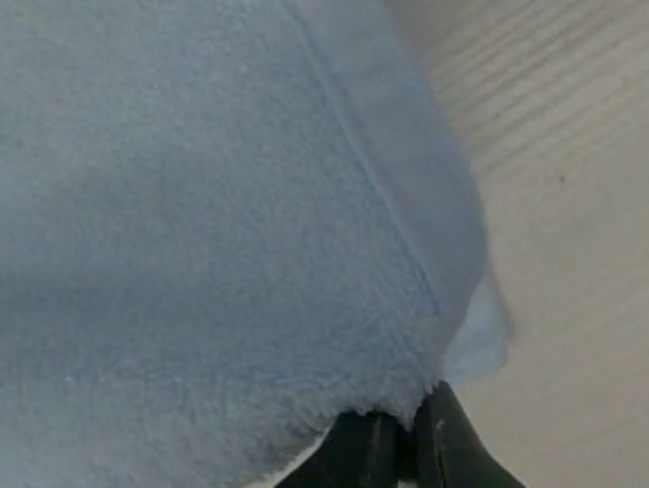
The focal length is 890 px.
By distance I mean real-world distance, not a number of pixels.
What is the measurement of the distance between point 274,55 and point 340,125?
19 mm

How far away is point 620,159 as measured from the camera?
0.205 metres

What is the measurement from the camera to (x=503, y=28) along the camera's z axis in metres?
0.193

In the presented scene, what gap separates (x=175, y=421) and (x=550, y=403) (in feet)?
0.334

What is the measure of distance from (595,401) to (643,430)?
18mm

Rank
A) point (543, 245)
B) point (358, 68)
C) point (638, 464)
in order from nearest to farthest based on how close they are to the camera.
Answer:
point (358, 68) → point (543, 245) → point (638, 464)

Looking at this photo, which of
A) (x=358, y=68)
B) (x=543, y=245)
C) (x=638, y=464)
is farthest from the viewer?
(x=638, y=464)

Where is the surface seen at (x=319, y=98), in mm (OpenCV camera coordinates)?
(-1, -30, 188)

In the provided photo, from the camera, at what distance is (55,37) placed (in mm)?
189

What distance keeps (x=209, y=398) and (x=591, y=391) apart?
10.5cm

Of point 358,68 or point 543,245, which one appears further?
point 543,245

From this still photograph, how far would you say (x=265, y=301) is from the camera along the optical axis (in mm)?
194

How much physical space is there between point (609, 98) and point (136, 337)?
0.386ft

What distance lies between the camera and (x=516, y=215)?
0.211 metres

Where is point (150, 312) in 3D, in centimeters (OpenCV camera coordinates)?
(-3.7, 1.5, 19.6)

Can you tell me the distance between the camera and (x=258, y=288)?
0.194 meters

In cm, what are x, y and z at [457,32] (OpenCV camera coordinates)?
(2.9, -4.6, 19.4)

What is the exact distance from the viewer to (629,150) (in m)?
0.204

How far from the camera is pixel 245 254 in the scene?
0.640 feet

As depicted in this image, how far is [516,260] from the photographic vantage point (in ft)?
0.710

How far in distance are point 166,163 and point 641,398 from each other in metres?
0.138

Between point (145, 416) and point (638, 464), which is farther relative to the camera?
point (638, 464)

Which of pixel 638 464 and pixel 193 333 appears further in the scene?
pixel 638 464
